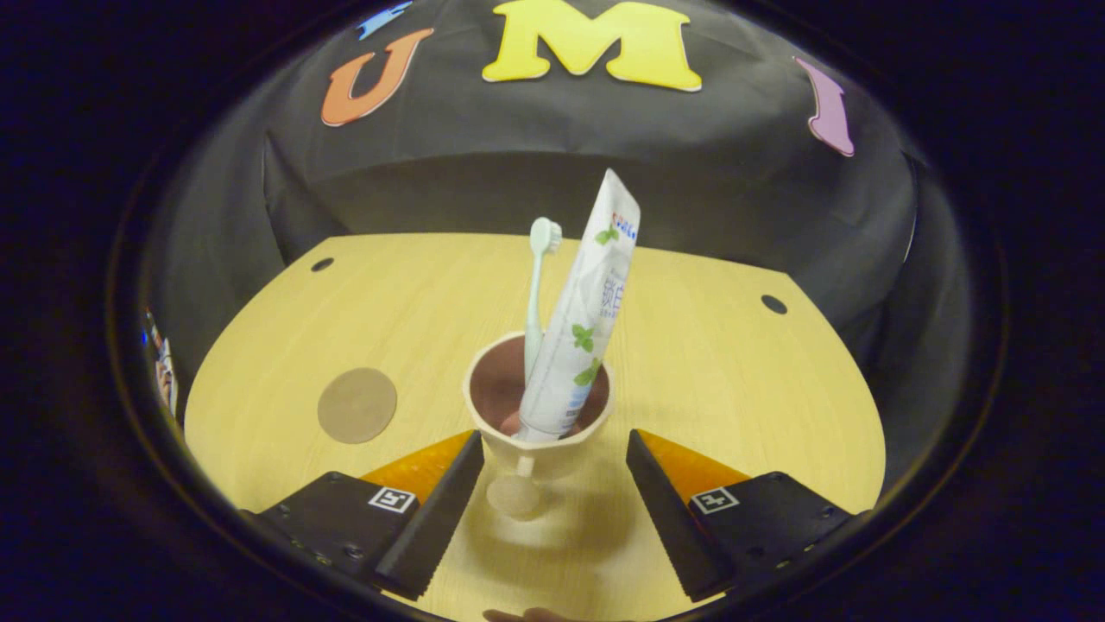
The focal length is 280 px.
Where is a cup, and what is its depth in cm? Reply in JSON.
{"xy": [542, 460], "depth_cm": 11.6}
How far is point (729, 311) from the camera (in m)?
0.330
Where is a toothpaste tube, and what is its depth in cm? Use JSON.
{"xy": [581, 325], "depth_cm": 11.4}
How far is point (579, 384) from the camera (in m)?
0.117
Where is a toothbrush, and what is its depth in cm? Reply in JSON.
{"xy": [546, 234], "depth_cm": 15.0}
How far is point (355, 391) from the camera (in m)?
0.211
